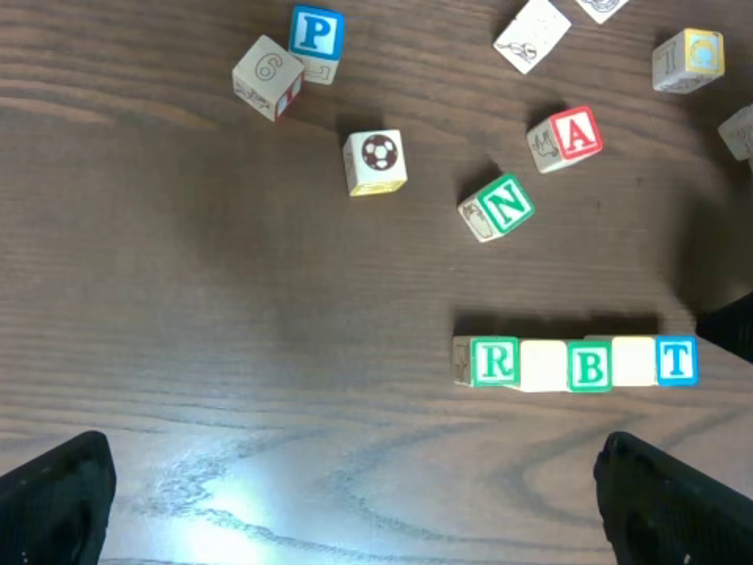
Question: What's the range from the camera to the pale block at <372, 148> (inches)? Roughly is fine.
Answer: 12 in

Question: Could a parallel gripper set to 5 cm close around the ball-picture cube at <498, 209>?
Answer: yes

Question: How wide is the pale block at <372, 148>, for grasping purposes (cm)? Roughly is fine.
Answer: 3 cm

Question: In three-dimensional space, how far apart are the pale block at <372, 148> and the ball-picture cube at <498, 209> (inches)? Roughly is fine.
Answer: 3 in

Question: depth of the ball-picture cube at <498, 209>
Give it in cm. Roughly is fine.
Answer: 30 cm

